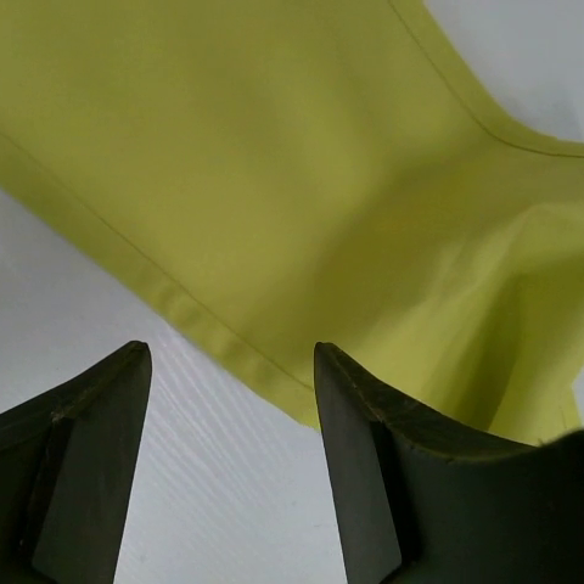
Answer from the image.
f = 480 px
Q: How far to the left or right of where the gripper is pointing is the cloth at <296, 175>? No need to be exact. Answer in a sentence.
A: Compared with the fingertips, the cloth at <296, 175> sits off to the side by 3 cm right.
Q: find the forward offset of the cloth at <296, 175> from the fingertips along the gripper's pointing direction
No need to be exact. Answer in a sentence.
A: Counting only the direction the gripper points, the cloth at <296, 175> is ahead of the jaw tips by 10 cm.
